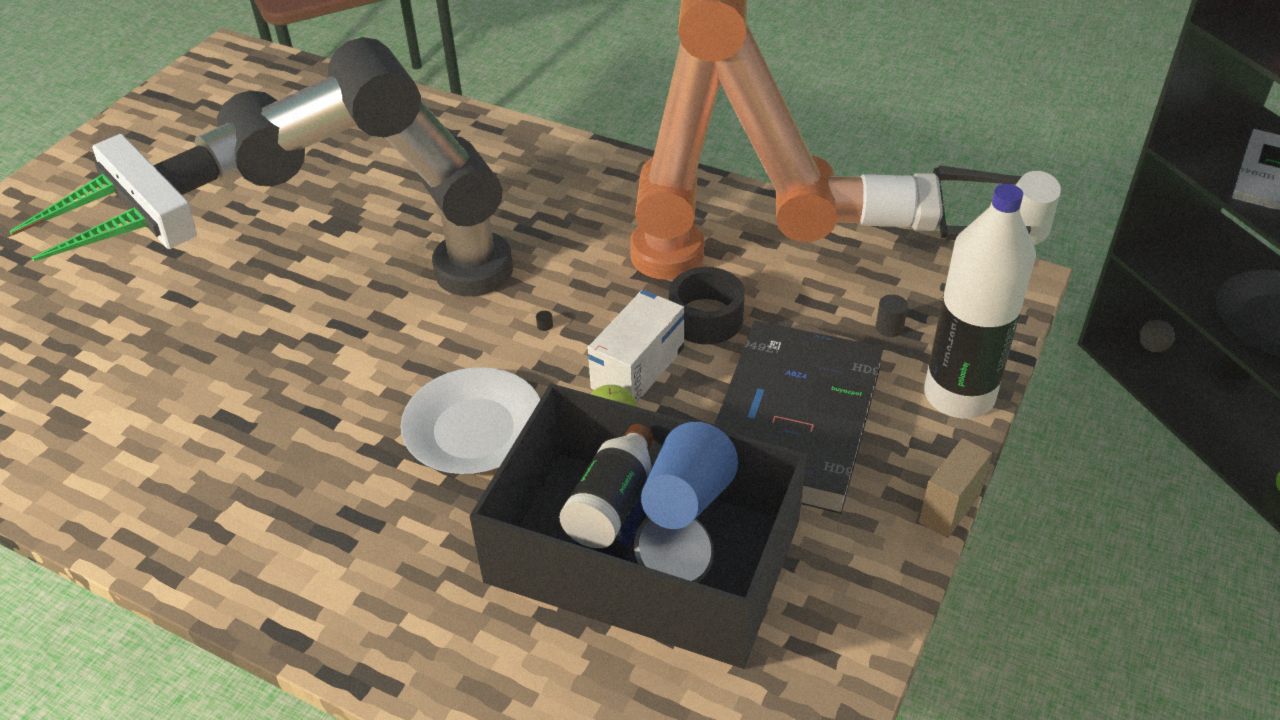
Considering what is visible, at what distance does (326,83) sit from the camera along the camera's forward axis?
1401 mm

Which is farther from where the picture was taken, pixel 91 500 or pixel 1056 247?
pixel 1056 247

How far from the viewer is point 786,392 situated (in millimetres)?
1447

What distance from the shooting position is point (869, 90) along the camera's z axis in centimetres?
321.8

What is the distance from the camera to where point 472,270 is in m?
1.619

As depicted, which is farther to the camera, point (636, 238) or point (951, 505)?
point (636, 238)

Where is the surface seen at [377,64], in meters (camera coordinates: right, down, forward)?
(-0.301, -0.339, 1.368)

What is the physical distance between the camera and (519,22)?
351.4 centimetres

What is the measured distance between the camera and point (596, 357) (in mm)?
1457

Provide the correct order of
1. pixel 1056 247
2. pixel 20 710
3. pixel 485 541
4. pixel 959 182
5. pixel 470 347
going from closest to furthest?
pixel 485 541
pixel 470 347
pixel 20 710
pixel 1056 247
pixel 959 182

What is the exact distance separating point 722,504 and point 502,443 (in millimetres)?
278

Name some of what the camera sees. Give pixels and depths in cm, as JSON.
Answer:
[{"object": "can", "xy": [673, 549], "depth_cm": 123.5}, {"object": "cap", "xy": [544, 320], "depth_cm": 157.2}]

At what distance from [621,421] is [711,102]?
424 mm

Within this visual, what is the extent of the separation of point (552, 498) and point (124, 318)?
680mm

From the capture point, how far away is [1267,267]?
7.519ft

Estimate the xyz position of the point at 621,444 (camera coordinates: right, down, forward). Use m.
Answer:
(-0.020, 0.089, 1.259)

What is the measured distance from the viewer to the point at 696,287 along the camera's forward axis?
1601 millimetres

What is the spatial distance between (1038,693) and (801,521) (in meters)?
0.851
